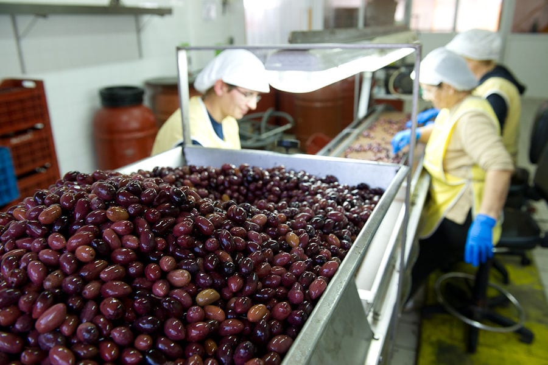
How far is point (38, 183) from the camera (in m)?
2.94
